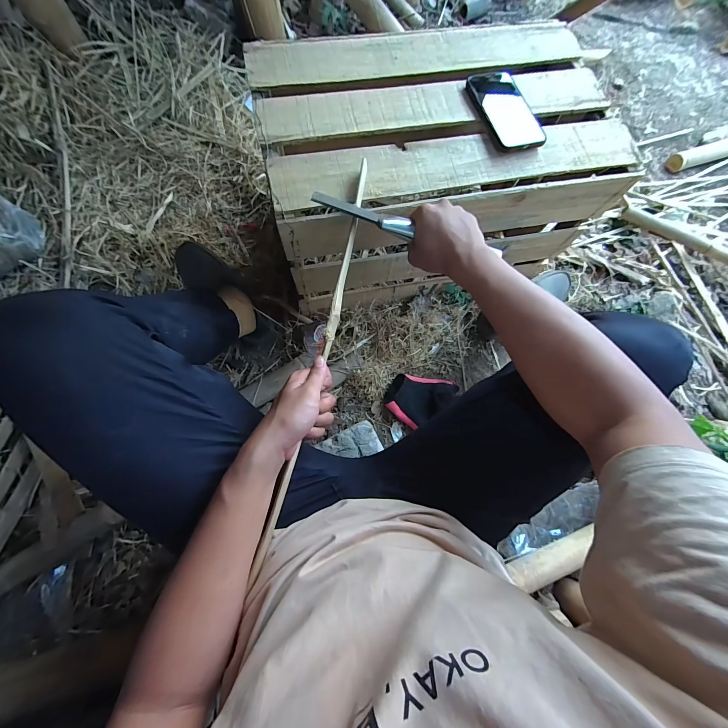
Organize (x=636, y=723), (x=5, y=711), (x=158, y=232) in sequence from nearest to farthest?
1. (x=636, y=723)
2. (x=5, y=711)
3. (x=158, y=232)

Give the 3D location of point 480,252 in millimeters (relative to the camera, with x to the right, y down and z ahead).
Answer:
(138, -132, 367)

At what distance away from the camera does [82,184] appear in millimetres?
770

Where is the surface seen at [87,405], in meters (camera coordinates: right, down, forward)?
(-0.253, 0.038, 0.284)

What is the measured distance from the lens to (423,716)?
170mm

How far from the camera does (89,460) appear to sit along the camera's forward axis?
0.973 feet

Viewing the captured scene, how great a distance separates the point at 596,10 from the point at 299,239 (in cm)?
180.0

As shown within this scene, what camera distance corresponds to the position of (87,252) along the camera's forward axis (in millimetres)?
699

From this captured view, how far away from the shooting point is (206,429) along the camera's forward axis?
0.335m

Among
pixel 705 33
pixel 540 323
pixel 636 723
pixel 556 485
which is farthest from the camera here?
pixel 705 33

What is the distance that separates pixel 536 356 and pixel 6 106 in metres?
1.270

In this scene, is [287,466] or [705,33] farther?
[705,33]

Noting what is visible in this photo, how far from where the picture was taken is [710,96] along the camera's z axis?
1.149 metres

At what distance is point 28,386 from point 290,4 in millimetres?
1503

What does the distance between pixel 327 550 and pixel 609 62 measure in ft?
5.879

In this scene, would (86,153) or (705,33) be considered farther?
(705,33)

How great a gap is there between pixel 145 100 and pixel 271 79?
0.615m

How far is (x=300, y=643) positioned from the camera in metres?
0.244

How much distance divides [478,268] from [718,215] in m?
1.172

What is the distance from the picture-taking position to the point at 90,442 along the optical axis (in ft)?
0.957

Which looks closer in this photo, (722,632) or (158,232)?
(722,632)

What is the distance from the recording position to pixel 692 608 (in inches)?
6.45

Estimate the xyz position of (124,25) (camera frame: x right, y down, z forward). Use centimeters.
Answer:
(-65.4, -92.3, 84.8)
